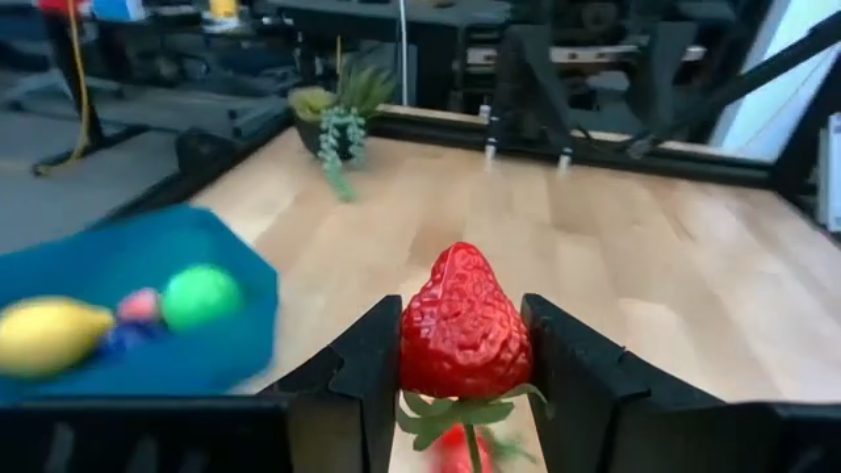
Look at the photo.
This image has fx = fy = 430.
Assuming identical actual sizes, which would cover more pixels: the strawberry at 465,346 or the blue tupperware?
The strawberry.
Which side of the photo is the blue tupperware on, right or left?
Left.
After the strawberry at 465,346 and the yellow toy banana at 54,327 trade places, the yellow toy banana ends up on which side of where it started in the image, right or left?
Right.
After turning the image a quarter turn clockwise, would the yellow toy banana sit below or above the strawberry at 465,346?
Above.
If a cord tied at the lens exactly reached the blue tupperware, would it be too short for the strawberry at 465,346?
No.
